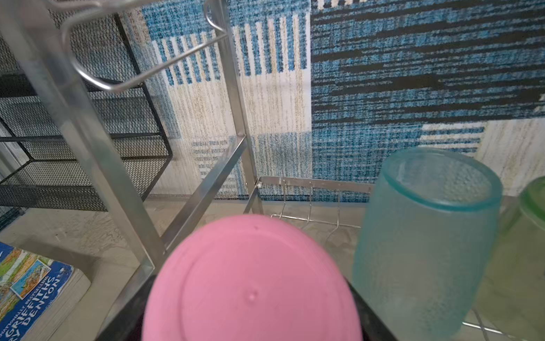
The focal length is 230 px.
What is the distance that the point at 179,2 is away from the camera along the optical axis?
0.275 meters

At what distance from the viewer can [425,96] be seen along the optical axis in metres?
0.315

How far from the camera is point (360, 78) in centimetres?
31.0

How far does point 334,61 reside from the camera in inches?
11.86

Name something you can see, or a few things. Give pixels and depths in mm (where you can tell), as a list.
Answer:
- green cup [543, 259]
- teal cup [420, 248]: 154 mm

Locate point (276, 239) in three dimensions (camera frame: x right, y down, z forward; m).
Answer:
(0.001, 0.021, 0.080)

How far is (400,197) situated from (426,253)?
3.4cm

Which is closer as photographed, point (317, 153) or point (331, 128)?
point (331, 128)

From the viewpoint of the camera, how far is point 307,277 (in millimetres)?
72

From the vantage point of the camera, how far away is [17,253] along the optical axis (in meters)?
0.302

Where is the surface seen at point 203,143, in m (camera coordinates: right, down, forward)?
(-0.117, -0.042, 0.385)

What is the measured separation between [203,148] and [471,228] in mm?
340

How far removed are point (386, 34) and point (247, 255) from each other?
0.987 feet

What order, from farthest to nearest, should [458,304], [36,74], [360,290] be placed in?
[360,290], [458,304], [36,74]

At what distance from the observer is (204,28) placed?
0.289 metres

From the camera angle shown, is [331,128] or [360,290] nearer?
[360,290]

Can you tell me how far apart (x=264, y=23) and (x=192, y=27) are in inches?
3.78

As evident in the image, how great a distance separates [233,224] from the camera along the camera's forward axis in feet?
0.269
